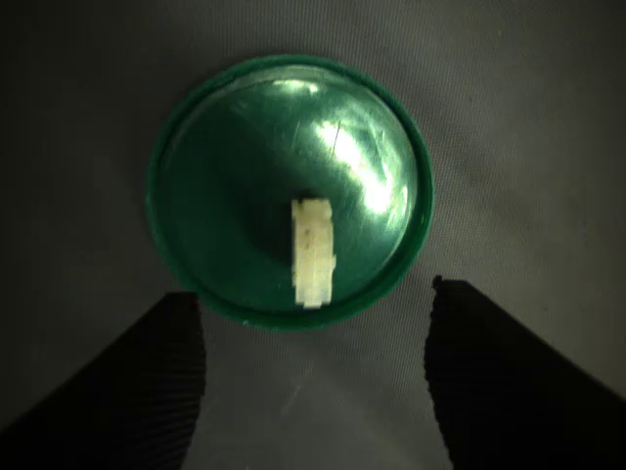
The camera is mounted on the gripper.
If I'm looking through this camera, how far away is the spot at pixel <312, 452>? Measure in m. Reply in plain English.
Answer:
The depth is 0.229 m.
What's nearer the camera in this picture, the spot at pixel <94, 274> or the spot at pixel <419, 400>? Reply in plain English.
Answer:
The spot at pixel <94, 274> is closer.
What's the z-distance of the spot at pixel <322, 455> from the camera? Measure in m. Reply in plain English.
Answer:
0.230 m from the camera.
Is the spot at pixel <312, 15> more distant from the camera than 0.1 m?
Answer:
Yes
In three-dimensional space, how far apart are the spot at pixel <312, 15> and the spot at pixel <94, 274>? Measure in m. Reply in plain English.
Answer:
It's about 0.104 m.
